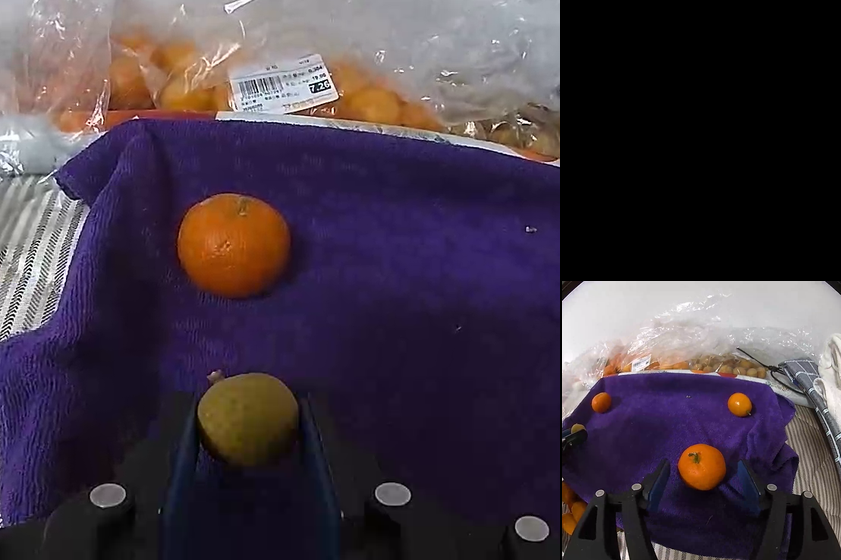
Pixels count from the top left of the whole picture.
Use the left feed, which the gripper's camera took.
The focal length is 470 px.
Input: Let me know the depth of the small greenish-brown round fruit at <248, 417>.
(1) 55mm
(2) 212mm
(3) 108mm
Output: (3)
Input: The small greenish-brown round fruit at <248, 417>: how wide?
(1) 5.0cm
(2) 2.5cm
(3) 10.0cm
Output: (2)
